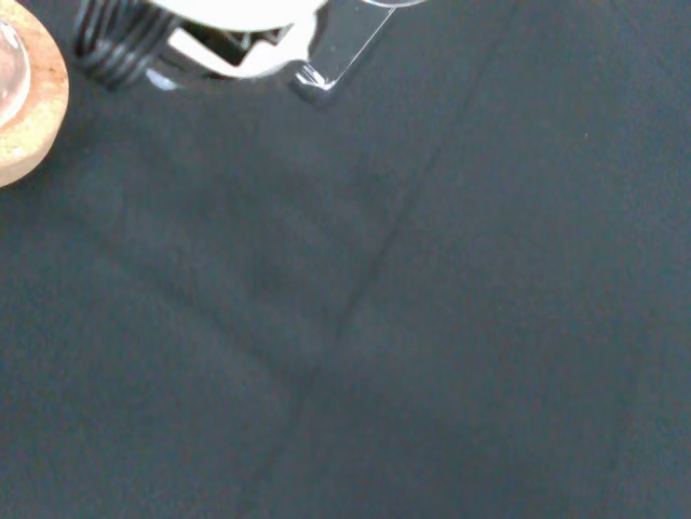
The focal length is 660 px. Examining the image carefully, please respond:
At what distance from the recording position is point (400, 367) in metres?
0.36

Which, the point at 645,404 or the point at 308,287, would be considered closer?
the point at 308,287

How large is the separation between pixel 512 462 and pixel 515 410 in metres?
0.03

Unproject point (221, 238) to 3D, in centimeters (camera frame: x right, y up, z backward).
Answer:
(-6.1, 1.1, -31.9)

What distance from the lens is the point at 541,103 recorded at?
0.47 meters

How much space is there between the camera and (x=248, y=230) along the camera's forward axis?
327 mm

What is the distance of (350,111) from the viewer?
376mm

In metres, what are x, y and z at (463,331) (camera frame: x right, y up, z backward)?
(0.068, -0.042, -0.388)

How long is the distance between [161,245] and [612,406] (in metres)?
0.32

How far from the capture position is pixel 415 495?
1.140 feet

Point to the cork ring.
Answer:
(27,124)

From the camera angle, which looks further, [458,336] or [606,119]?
[606,119]

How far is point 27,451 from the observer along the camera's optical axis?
258mm

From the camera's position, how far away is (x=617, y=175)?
497mm

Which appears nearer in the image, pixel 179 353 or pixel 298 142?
pixel 179 353

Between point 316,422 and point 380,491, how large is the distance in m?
0.05

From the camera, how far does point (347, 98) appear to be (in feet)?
1.24

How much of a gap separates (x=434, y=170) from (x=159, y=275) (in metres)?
0.18
